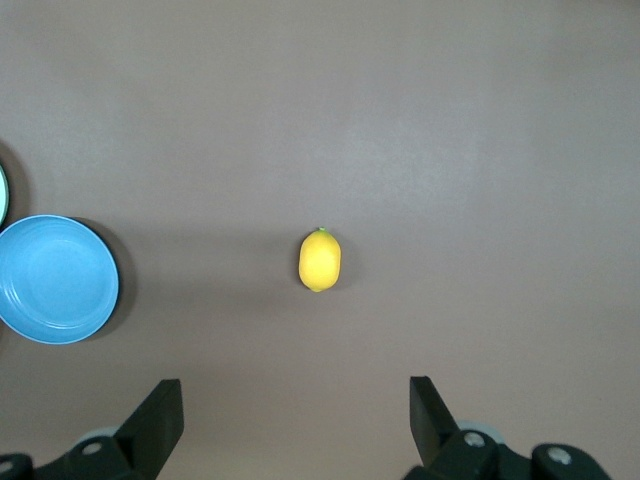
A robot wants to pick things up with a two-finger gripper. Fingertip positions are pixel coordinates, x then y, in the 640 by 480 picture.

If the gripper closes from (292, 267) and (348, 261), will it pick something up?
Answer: Yes

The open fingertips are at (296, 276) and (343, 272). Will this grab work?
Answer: Yes

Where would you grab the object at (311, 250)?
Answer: [[293, 259], [347, 260]]

